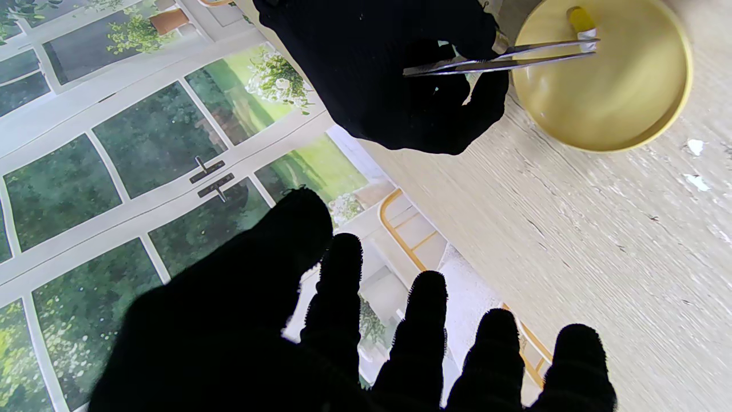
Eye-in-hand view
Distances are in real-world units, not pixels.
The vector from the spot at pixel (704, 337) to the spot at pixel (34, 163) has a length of 1065 mm.
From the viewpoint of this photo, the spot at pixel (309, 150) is 690 mm away.
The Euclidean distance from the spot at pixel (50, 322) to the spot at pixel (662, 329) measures 879 mm.
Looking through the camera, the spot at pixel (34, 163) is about 649 mm away.
